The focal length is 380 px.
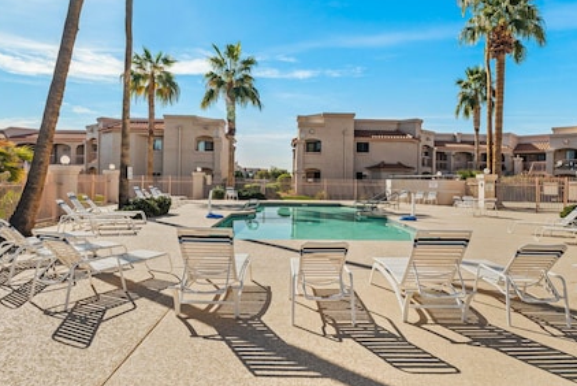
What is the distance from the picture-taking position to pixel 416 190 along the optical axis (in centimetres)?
2653

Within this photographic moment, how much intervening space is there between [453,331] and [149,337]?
3338mm

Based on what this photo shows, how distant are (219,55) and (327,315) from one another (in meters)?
25.2

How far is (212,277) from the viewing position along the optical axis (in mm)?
4862

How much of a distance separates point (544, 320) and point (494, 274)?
0.75 m

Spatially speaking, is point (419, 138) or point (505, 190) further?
point (419, 138)

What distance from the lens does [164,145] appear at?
115 feet

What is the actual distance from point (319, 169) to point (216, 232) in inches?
1260

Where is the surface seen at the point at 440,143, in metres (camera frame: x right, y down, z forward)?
(19.39, -6.41, 48.54)

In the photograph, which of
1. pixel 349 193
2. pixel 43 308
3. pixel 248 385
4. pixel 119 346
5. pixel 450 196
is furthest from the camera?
pixel 349 193

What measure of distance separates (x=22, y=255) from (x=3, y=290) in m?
2.02

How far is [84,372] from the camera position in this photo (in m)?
3.34

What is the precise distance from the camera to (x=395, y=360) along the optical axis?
3.66 metres

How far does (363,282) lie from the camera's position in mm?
6378

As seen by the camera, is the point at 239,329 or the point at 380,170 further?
the point at 380,170

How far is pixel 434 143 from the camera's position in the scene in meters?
46.1

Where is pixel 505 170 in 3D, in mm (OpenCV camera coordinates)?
(27523, -2937, 48636)

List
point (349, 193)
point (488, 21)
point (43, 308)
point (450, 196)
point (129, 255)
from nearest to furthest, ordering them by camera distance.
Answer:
point (43, 308) → point (129, 255) → point (488, 21) → point (450, 196) → point (349, 193)

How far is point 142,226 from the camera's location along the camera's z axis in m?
12.9

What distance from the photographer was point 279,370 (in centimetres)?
346

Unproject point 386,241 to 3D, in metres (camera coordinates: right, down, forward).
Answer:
(2.66, 1.30, 10.46)

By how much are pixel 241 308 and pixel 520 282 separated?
3.67 m

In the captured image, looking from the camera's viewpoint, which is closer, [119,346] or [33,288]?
[119,346]
